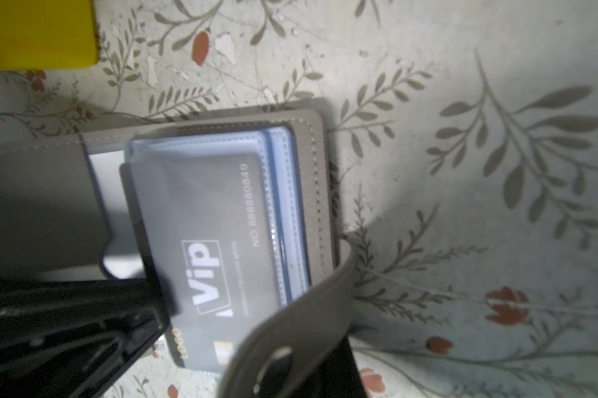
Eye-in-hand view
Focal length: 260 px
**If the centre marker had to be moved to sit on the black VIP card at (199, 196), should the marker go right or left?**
left

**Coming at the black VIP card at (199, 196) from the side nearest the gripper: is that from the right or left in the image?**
right

